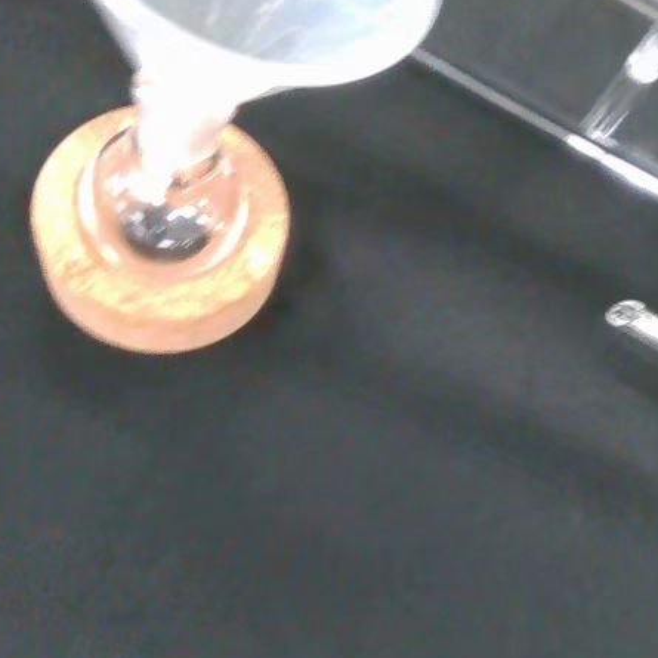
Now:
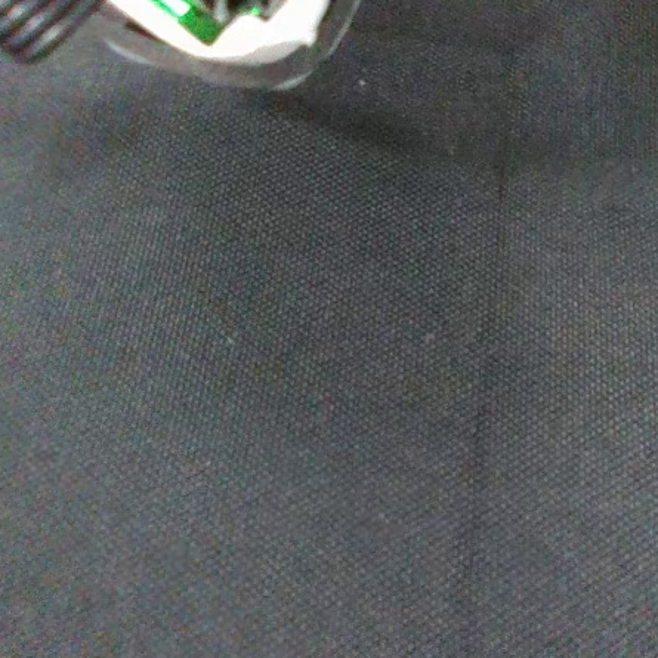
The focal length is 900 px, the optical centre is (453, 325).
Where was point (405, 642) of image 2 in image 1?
out of view
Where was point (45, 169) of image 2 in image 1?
[646, 515]
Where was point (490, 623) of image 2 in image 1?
out of view
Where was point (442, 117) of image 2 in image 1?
out of view
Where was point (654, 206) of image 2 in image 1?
out of view
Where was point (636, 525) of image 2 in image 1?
out of view
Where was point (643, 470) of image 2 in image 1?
out of view
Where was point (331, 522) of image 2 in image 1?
out of view
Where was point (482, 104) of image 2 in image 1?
out of view
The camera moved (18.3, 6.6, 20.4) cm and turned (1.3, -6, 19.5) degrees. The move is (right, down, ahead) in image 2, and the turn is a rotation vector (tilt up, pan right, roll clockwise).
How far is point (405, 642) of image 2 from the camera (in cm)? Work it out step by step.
In image 1: out of view, so can't triangulate
Estimated depth ≈ 9.9 cm
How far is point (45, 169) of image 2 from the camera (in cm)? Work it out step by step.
In image 1: (646, 515)
Lens distortion: small
Without the rotation = (646, 515) rotated by (-1.3, 6, -19.5) degrees = (805, 448)
Disparity in x = 805 - 45 = 760 px
Pixels from centre = 805 - 453 = 352 px
Depth = (focal length · move right - pixels from centre · move ahead) / disparity = (900 · 18.3 - 352 · 20.4) / 760 = (16470 - 7180.8) / 760 = 9289.2 / 760 = 12.2 cm
